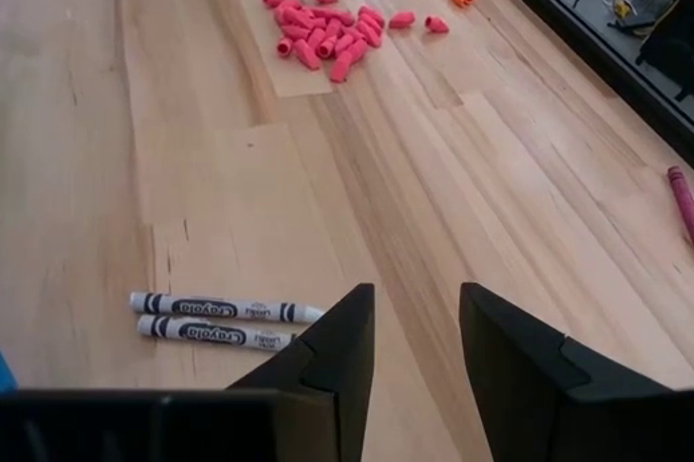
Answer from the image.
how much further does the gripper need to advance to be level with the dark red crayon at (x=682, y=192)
~203 millimetres
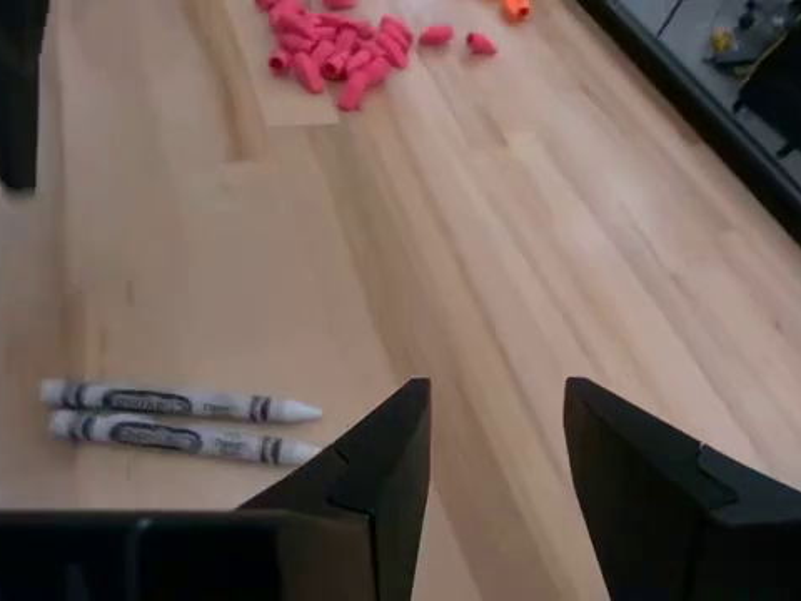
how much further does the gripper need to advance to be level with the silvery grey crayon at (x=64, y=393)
~63 millimetres
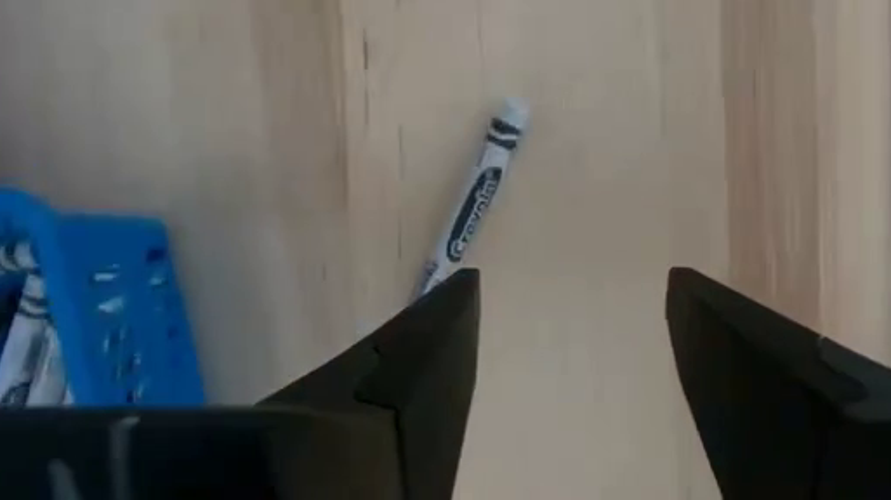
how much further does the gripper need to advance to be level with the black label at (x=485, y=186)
~55 millimetres
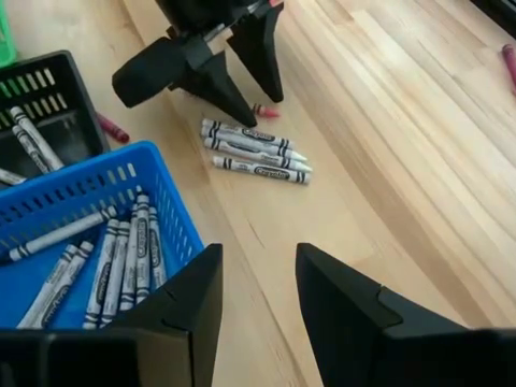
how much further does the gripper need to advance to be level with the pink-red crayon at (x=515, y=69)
~286 millimetres
